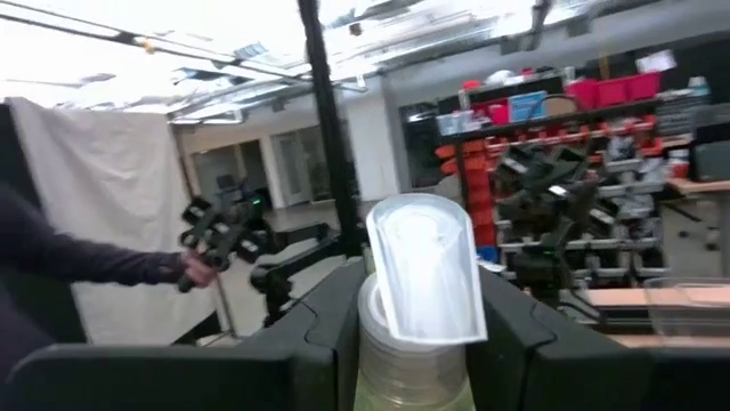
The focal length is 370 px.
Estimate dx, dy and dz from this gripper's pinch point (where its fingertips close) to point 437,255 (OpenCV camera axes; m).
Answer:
(0.006, -0.007, -0.021)

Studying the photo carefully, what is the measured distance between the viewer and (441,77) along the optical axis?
478.3 cm

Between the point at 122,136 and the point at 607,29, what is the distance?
15.756 feet

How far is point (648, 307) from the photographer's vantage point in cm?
61.6

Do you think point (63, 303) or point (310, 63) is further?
point (63, 303)

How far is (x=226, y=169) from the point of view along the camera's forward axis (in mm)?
4620

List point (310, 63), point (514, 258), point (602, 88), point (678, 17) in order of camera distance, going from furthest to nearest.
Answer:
1. point (678, 17)
2. point (602, 88)
3. point (310, 63)
4. point (514, 258)

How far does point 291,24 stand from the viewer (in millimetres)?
3913

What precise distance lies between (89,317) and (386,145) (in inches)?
153.53

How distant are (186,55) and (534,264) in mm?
4175

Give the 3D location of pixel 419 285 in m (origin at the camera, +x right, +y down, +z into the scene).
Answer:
(0.012, 0.018, 0.084)

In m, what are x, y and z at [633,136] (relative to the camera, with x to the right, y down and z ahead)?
(1.481, -0.391, 2.010)

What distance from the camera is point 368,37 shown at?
455.0cm

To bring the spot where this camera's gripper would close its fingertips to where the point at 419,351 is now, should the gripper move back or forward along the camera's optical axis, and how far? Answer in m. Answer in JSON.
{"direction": "back", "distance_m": 0.028}

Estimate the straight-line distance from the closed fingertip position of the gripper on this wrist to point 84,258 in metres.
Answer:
0.793

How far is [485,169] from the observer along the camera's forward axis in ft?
8.444

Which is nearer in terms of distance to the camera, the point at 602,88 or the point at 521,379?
the point at 521,379

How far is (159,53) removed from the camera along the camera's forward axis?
3579 millimetres

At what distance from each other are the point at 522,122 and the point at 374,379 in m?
2.502

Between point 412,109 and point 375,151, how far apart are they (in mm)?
749

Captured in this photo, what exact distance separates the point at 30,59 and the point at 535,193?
412.6 centimetres

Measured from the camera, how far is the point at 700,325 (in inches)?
22.25

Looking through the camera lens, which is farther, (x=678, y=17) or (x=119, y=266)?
(x=678, y=17)

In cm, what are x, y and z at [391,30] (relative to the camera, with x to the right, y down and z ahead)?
(30.9, -215.4, 445.3)

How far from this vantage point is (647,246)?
2.003 meters

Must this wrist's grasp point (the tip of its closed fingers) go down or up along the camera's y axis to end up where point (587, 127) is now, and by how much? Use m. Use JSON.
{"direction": "up", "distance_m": 0.483}

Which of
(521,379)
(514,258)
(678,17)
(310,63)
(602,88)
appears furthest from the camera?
(678,17)
